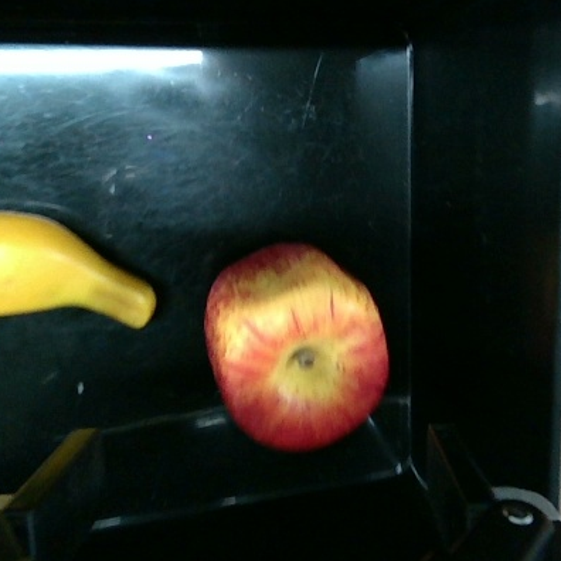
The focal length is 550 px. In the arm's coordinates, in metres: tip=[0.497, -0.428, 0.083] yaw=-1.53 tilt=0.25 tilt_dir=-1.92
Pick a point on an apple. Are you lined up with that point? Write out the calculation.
Apple: at (293, 330)
Where the gripper would land: (256, 399)
Error right in the image ≈ 0.014 m
Error up in the image ≈ 0.023 m
Image right, in the arm's axes = (cos(yaw), sin(yaw)) = (cos(-1.53), sin(-1.53)) = (0.041, -0.999)
Image up, in the arm's axes = (-sin(yaw), cos(yaw)) = (0.999, 0.041)
Move = error right × image right + error up × image up = 0.014 × (0.041, -0.999) + 0.023 × (0.999, 0.041) = (0.024, -0.013) m
Goal = tip + move = (0.497, -0.428) + (0.024, -0.013) = (0.521, -0.441) m
Distance to move = √(0.024² + (-0.013)²) = 0.027 m
Lined up (within 0.02 m)? 0.027 ≥ 0.02, so no
